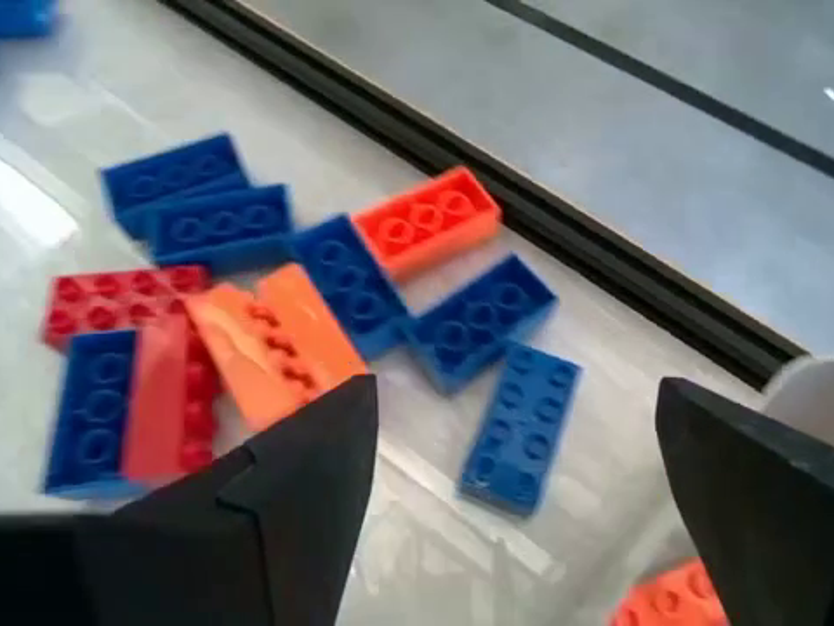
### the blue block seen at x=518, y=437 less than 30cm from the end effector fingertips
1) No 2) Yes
2)

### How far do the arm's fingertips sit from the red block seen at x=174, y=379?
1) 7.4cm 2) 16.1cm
2)

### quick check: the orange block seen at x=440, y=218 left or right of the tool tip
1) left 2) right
1)

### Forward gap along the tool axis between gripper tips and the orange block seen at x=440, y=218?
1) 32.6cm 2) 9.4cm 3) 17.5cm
3)

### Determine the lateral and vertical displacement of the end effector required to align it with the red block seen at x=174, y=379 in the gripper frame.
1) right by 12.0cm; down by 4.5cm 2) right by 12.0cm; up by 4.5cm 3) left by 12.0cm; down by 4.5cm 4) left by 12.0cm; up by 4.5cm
3)

